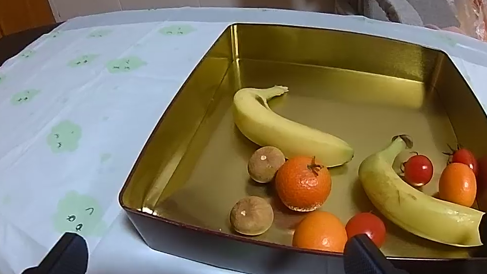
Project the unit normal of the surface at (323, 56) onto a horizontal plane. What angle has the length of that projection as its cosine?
5°.
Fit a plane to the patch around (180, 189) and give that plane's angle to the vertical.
84°.
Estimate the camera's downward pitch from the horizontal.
43°.
